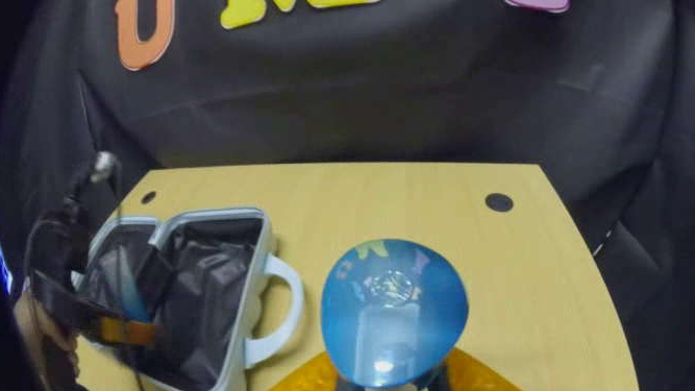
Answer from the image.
dist the suitcase located at (238, 384) to the blue bottle located at (394, 314)? Answer in millimetres. Number only.
329

Estimate the distance between the camera and the suitcase located at (238, 384). Answer in millimetres. Number only.
293

is the surface at (604, 155) further away than 1400 mm from cam
(yes/no)
No

